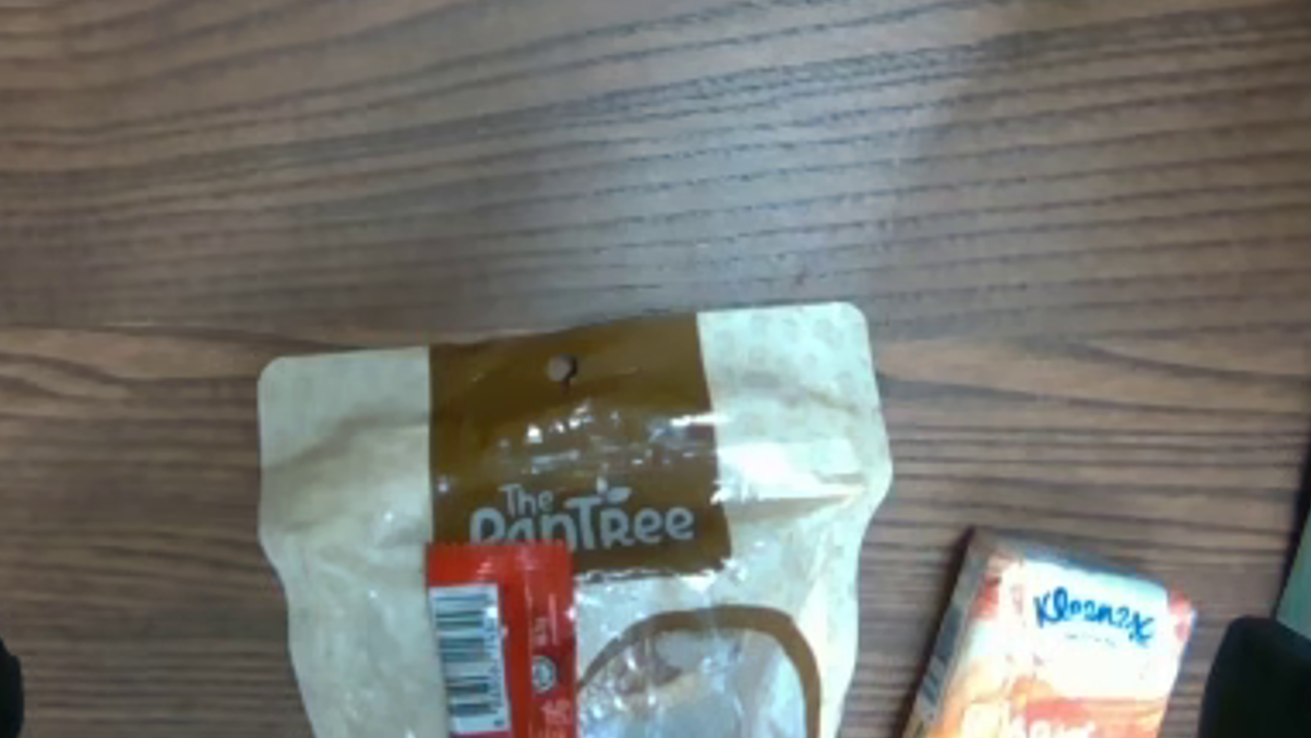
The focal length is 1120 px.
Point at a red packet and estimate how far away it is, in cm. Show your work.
Position in the image: (499, 588)
Edge pixels: (450, 726), (574, 721)
Size in the image = √((574 − 450)² + (726 − 721)²) = 124 px
Actual size ≈ 2.8 cm
Distance = focal length × actual size ÷ size in the image = 1120 × 2.8 ÷ 124 = 25.3 cm
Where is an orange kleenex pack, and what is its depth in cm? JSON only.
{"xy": [1062, 633], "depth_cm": 26.3}
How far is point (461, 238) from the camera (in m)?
0.287
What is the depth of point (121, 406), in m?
0.285
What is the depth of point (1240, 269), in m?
0.291
